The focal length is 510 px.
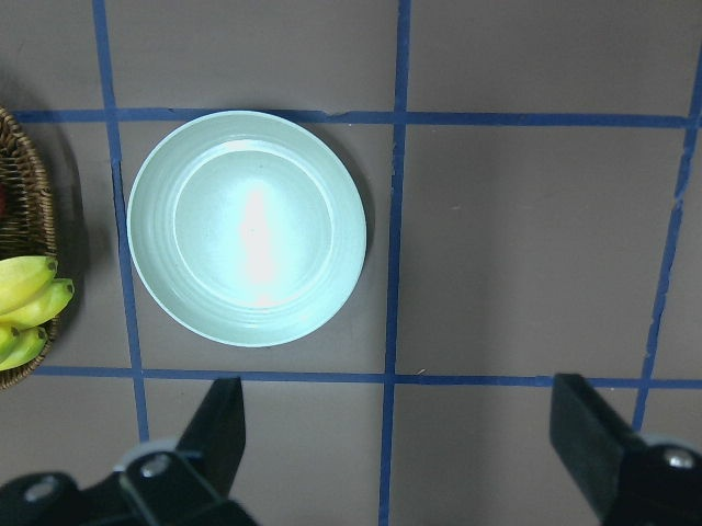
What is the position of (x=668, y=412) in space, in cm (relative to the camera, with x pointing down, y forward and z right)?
(14.5, 48.8, 29.5)

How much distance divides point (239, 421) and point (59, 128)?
1.282ft

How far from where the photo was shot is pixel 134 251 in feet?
1.402

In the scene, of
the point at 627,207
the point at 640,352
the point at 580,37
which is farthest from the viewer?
the point at 640,352

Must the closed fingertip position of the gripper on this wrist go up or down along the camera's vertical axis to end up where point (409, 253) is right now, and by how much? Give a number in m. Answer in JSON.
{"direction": "up", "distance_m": 0.045}

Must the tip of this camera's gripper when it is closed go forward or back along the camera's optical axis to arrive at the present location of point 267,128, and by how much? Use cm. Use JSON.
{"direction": "forward", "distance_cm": 24.8}

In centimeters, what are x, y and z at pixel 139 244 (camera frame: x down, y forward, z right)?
(-1.4, 42.9, -18.4)

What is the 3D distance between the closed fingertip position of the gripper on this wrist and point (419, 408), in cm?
35.1

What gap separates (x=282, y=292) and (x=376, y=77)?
0.648 ft

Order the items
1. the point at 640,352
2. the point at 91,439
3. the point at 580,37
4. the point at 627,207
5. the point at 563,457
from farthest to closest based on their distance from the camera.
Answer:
1. the point at 91,439
2. the point at 640,352
3. the point at 627,207
4. the point at 580,37
5. the point at 563,457

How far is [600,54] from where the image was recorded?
40.3 centimetres

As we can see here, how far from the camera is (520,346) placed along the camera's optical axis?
473 millimetres

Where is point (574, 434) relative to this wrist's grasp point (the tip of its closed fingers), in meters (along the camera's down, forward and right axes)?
(0.005, -0.030, 0.043)

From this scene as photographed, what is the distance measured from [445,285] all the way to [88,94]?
1.114 ft

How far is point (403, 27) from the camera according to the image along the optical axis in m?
0.400

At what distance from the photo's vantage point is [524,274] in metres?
0.453

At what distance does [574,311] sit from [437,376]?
0.451 ft

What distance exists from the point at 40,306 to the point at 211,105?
0.672ft

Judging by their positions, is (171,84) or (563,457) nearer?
(563,457)

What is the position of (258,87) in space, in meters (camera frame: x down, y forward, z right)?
(-0.141, 0.414, -0.082)

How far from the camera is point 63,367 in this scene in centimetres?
48.6

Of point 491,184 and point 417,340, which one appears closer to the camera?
point 491,184

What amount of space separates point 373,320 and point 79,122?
30.1 centimetres

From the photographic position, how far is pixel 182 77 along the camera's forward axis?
0.413 meters

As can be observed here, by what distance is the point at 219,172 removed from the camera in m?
0.427

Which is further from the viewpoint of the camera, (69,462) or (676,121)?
(69,462)

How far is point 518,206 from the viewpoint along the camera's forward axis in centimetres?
43.7
